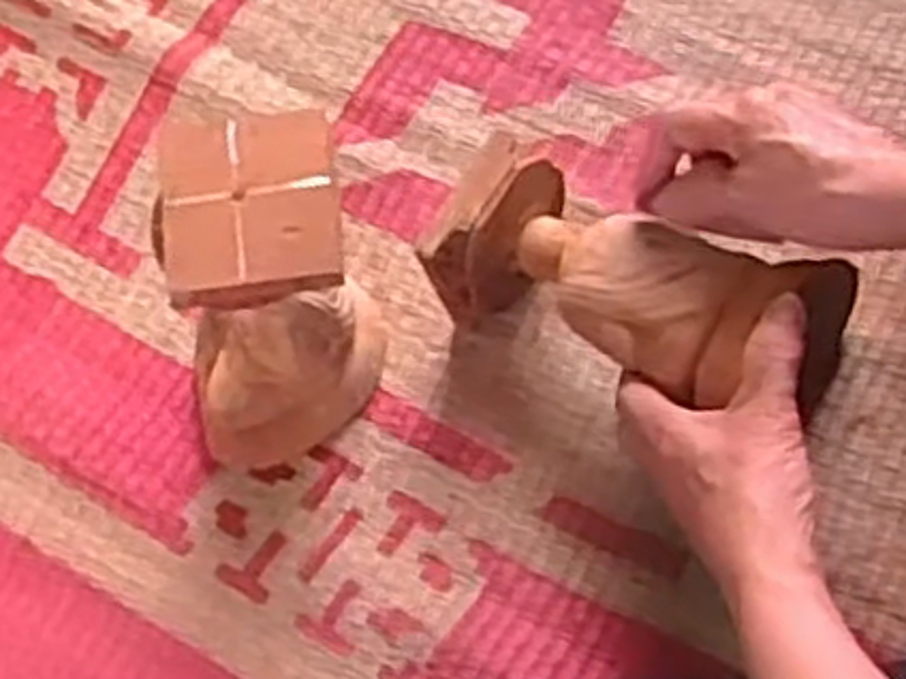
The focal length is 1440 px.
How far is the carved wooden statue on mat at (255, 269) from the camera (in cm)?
65.5
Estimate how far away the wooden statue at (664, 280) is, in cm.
66.7
